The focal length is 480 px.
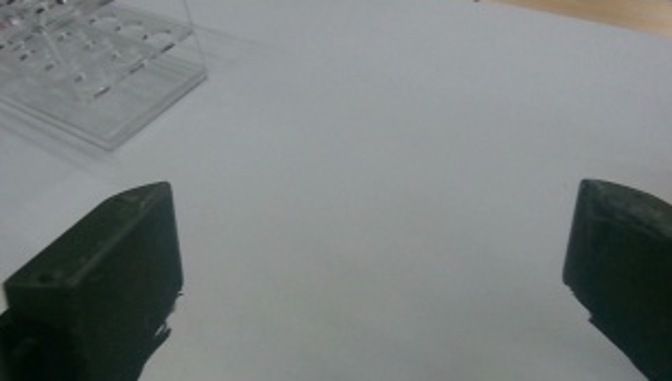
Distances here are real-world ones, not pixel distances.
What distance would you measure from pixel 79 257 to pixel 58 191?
20.2 centimetres

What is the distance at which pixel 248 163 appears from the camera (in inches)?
9.71

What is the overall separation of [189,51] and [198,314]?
0.206m

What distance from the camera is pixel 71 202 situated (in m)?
0.235

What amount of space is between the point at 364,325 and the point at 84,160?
178 mm

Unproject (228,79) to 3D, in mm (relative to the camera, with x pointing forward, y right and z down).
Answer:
(301, -67, -69)

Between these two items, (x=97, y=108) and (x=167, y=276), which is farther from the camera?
(x=97, y=108)

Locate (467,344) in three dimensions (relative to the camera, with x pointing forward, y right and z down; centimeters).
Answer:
(17.1, 4.8, 5.6)

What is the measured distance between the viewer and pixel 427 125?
0.847 ft

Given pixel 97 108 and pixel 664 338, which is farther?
pixel 97 108

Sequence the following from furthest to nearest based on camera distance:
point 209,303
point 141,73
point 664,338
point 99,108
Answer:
1. point 141,73
2. point 99,108
3. point 209,303
4. point 664,338

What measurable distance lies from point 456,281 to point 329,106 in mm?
132

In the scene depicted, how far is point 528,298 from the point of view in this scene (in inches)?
7.18

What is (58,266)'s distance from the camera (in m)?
0.066

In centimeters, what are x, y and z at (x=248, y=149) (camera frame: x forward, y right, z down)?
(25.4, -4.6, -2.1)

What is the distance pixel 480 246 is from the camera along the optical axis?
201 millimetres

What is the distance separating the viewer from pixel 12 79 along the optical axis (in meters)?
0.313

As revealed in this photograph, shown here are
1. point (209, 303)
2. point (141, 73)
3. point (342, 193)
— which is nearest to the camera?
point (209, 303)

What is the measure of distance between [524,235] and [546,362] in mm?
57

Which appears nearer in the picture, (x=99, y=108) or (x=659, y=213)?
(x=659, y=213)

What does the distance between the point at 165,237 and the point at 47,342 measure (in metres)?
0.026

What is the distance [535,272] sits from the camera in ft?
0.625

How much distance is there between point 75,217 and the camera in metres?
0.228
